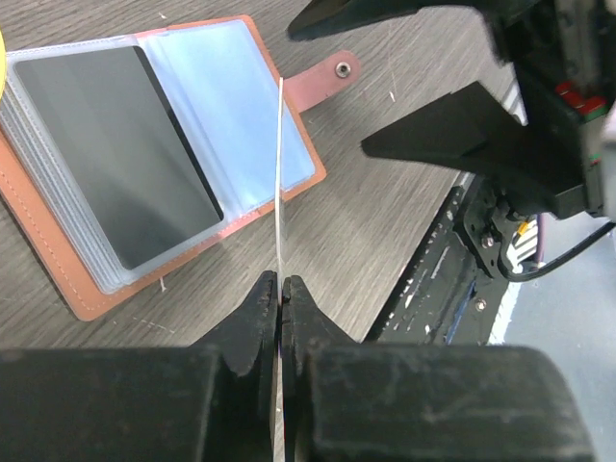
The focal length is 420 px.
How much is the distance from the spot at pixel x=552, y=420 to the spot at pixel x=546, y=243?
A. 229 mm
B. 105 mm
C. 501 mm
C
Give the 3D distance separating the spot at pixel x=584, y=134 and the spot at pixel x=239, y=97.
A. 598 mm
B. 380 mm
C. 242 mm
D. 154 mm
D
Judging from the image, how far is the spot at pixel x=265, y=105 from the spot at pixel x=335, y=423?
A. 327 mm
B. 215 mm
B
